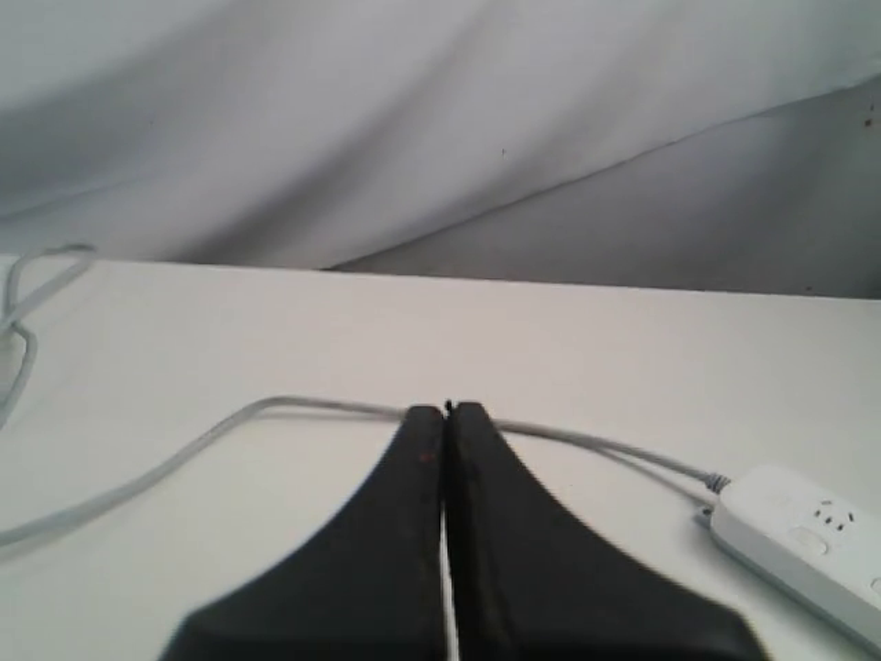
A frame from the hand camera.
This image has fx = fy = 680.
**Question:** how far do I still have to push forward to be even with the power strip
[millimetres] Roughly is fine.
**Answer:** about 194 mm

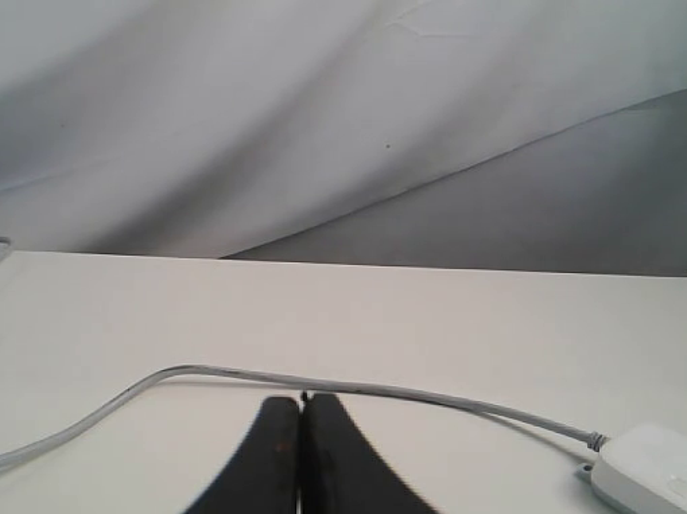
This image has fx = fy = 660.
**Question:** how far do I still have to push forward to be even with the power strip
[millimetres] Roughly is fine.
**Answer:** about 219 mm

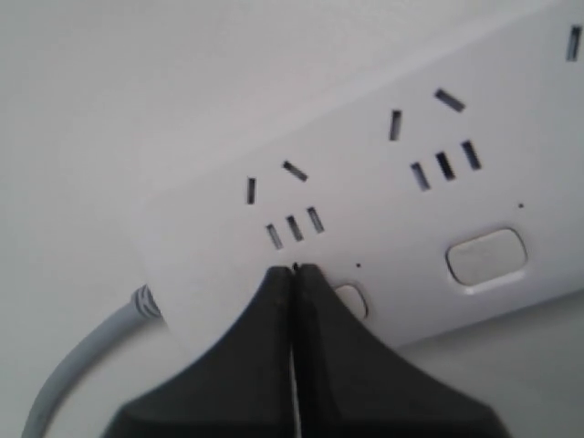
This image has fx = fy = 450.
**Question:** how far do I still have to push forward to be even with the power strip
[millimetres] Roughly is fine.
**Answer:** about 5 mm

